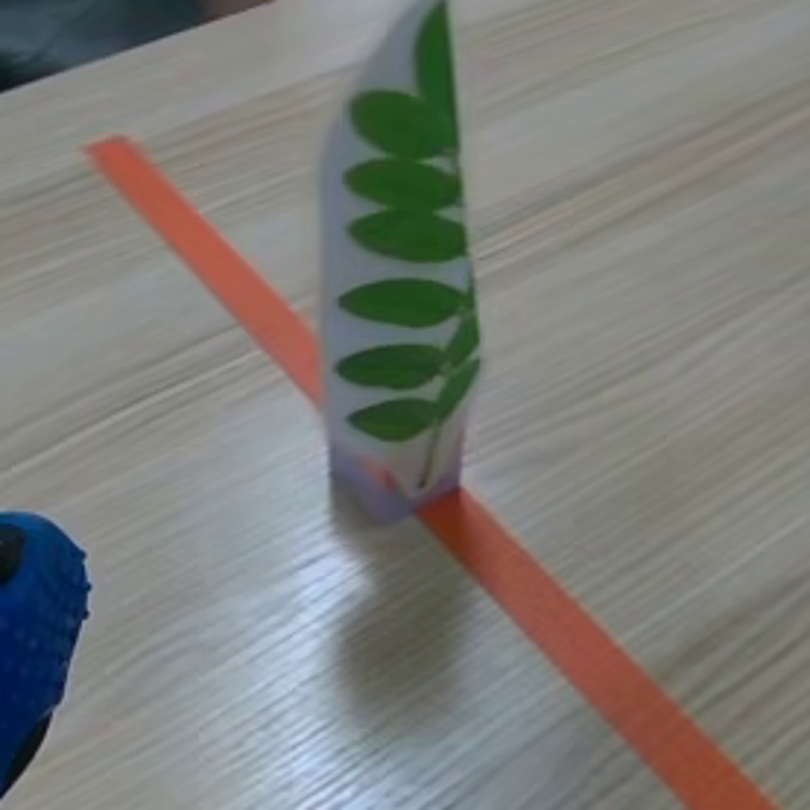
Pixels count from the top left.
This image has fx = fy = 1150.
the tall green leaf cutout at [402, 340] grip opening: 3.9 cm
viewer distance to the tall green leaf cutout at [402, 340]: 31.9 cm
